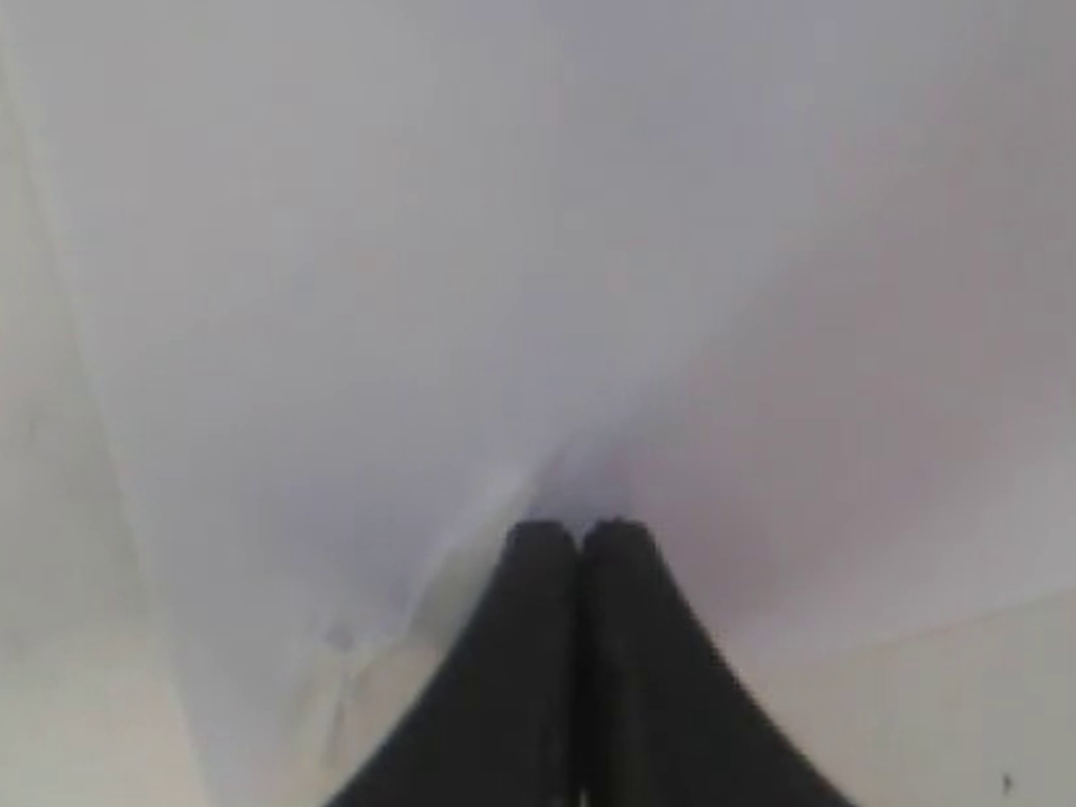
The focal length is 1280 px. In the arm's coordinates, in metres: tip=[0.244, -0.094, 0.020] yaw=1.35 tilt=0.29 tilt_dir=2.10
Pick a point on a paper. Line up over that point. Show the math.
Paper: at (834, 137)
Spot straight below the gripper: (561, 591)
Error right in the image ≈ 0.027 m
Error up in the image ≈ 0.045 m
Image right, in the arm's axes = (cos(yaw), sin(yaw)) = (cos(1.35), sin(1.35)) = (0.219, 0.976)
Image up, in the arm's axes = (-sin(yaw), cos(yaw)) = (-0.976, 0.219)
Move = error right · image right + error up · image up = 0.027 · (0.219, 0.976) + 0.045 · (-0.976, 0.219) = (-0.038, 0.036) m
New position = tip + move = (0.244, -0.094) + (-0.038, 0.036) = (0.206, -0.058) m
Distance to move = √((-0.038)² + 0.036²) = 0.052 m
Already lined up (within 0.02 m)? 0.052 ≥ 0.02, so no
